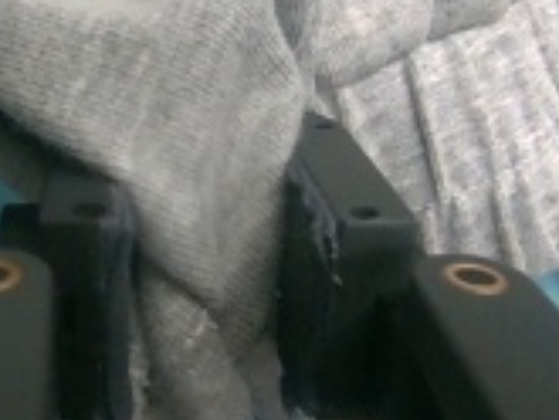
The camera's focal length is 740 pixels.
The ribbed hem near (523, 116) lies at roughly 14 cm from the camera.
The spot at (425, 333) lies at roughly 8 cm from the camera.
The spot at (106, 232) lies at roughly 8 cm from the camera.
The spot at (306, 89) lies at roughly 12 cm from the camera.
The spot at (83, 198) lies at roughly 9 cm from the camera.
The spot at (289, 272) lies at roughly 10 cm from the camera.
